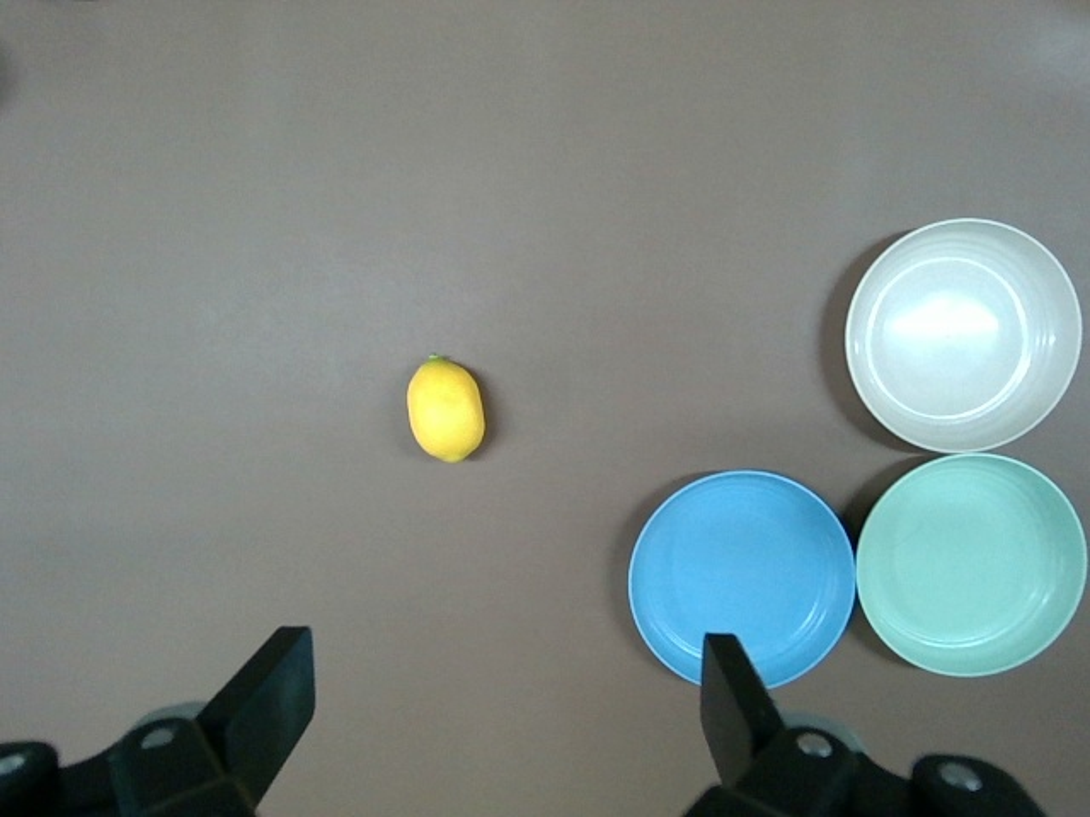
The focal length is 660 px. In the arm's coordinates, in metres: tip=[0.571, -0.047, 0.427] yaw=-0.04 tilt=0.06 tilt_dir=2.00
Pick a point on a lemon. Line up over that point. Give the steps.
Lemon: pixel (445, 395)
Going straight down, the gripper lands at: (552, 468)
Gap right in the picture ≈ -0.085 m
Gap up in the picture ≈ 0.067 m
Picture right, in the arm's axes = (cos(yaw), sin(yaw)) = (cos(-0.04), sin(-0.04)) = (0.999, -0.040)
Picture up, in the arm's axes = (-sin(yaw), cos(yaw)) = (0.040, 0.999)
Move = gap right × picture right + gap up × picture up = -0.085 × (0.999, -0.040) + 0.067 × (0.040, 0.999) = (-0.082, 0.070) m
Goal = tip + move = (0.571, -0.047) + (-0.082, 0.070) = (0.489, 0.023) m
Distance to move = √((-0.082)² + 0.070²) = 0.108 m
Already lined up (within 0.02 m)? 0.108 ≥ 0.02, so no
